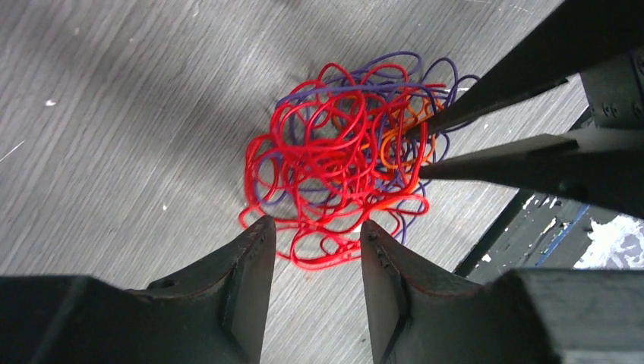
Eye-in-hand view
point column 587, row 230 distance from viewpoint:
299 mm
point column 48, row 76/point column 115, row 186 closer to camera:
Point column 48, row 76
point column 465, row 297 observed depth:
43 mm
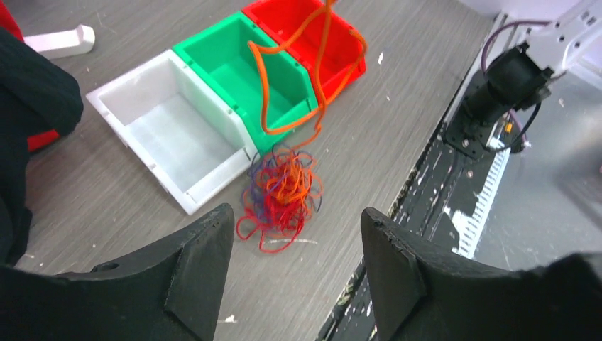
point column 573, row 131 distance from viewpoint:
587 mm
point column 80, row 130/point column 587, row 23 closer to camera:
Point column 587, row 23
point column 404, row 252 observed depth:
87 mm
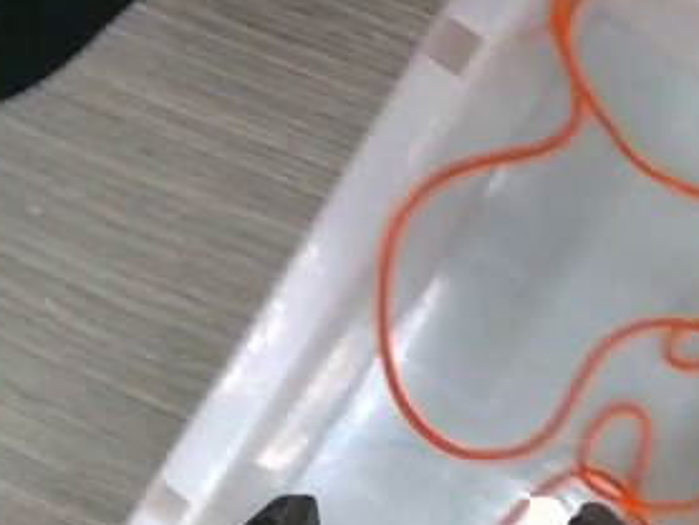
point column 622, row 271 distance from viewpoint:
238 mm
point column 516, row 458 observed depth:
247 mm
